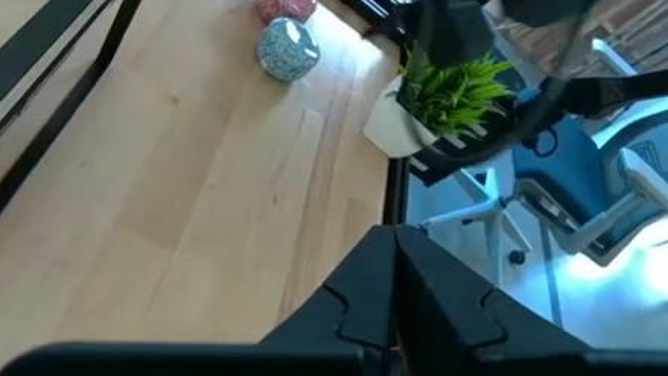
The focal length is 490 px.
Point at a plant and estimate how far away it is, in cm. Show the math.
Location: (455, 93)
Edges: (404, 93), (503, 95)
Size in pixels = √((503 − 404)² + (95 − 93)²) = 99 px
True size ≈ 10.3 cm
Distance = focal length × true size ÷ size in pixels = 490 × 10.3 ÷ 99 = 51.0 cm
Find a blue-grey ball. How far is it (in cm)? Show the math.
Location: (286, 43)
Edges: (264, 28), (308, 73)
Size in pixels = √((308 − 264)² + (73 − 28)²) = 63 px
True size ≈ 6.2 cm
Distance = focal length × true size ÷ size in pixels = 490 × 6.2 ÷ 63 = 48.2 cm
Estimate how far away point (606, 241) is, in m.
1.61
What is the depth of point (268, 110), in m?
0.49
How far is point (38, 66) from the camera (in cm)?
17.5
